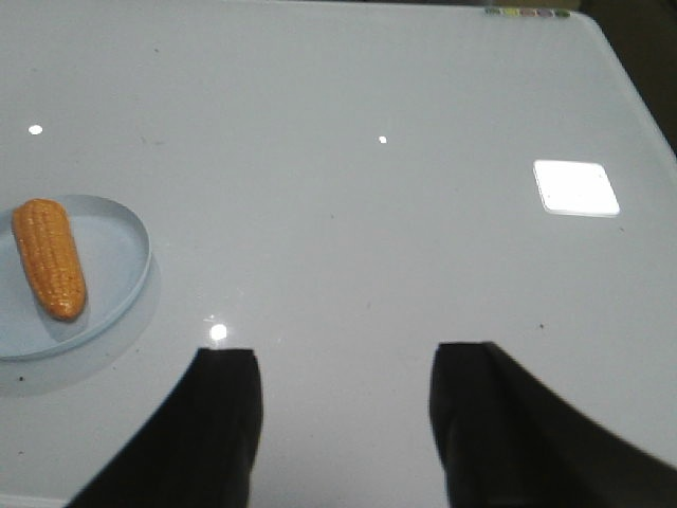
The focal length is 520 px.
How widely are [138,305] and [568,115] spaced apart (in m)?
0.560

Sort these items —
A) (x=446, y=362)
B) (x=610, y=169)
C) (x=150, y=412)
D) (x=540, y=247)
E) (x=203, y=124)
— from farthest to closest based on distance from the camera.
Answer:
(x=203, y=124) → (x=610, y=169) → (x=540, y=247) → (x=150, y=412) → (x=446, y=362)

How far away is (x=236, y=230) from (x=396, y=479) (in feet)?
0.916

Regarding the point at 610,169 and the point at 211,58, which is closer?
the point at 610,169

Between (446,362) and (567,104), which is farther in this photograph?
(567,104)

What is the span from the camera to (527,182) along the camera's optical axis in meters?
0.582

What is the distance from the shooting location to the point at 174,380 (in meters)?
0.416

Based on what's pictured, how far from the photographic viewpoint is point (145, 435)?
83mm

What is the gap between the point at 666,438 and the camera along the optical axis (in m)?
0.389

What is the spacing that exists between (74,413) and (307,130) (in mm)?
397

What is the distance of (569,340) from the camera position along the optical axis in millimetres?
445

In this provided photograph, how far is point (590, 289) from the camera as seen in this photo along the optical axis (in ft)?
1.581

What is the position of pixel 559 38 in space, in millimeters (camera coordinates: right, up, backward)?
(344, 312, -807)

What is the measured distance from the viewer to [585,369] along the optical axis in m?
0.427

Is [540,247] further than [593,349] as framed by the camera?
Yes

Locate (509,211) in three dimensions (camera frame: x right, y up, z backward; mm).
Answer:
(184, 32, -551)

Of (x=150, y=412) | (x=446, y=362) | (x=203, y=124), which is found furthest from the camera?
(x=203, y=124)

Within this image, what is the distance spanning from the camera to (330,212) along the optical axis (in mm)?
547

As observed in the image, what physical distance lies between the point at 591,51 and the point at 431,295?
542mm

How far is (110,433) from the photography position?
38.7cm

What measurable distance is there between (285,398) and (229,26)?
629 mm

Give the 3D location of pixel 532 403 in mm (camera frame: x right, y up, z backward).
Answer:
(33, -27, -88)

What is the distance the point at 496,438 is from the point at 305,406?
333 mm
